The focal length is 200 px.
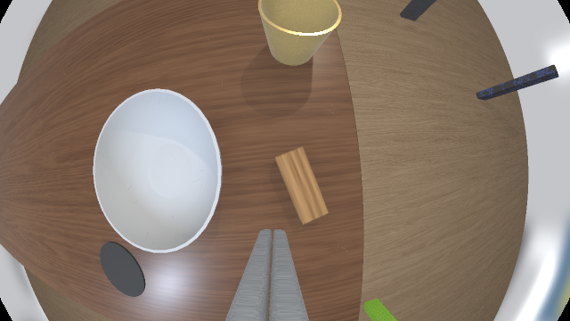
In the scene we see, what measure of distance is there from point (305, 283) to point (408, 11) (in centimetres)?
208.6

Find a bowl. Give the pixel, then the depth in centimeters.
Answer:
(158,170), 20.4 centimeters

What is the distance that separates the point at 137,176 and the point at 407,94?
5.258 ft

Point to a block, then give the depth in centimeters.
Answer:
(302, 185), 19.4 centimeters

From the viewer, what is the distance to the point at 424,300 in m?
1.20

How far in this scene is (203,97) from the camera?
0.21 m

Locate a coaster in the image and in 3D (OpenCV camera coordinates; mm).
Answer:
[122, 269], at (-244, 163, 191)

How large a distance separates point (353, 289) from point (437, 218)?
155.6cm

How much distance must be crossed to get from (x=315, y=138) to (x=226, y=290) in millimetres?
223

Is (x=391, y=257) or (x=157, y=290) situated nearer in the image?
(x=157, y=290)

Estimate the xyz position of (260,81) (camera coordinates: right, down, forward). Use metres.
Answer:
(-0.029, -0.094, 0.222)

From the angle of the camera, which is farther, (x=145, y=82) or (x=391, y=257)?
(x=391, y=257)

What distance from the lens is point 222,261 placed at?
0.21 metres

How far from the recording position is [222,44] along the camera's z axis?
0.22 metres

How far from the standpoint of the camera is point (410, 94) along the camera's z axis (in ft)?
4.04

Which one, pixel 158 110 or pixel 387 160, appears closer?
pixel 158 110

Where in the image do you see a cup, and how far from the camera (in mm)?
[300,21], 206 mm

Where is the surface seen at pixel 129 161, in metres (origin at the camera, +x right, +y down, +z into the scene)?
(-0.192, 0.002, 0.190)

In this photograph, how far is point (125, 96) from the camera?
205 millimetres

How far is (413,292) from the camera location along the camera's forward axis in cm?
118.7

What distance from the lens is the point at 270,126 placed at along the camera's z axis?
22.1cm
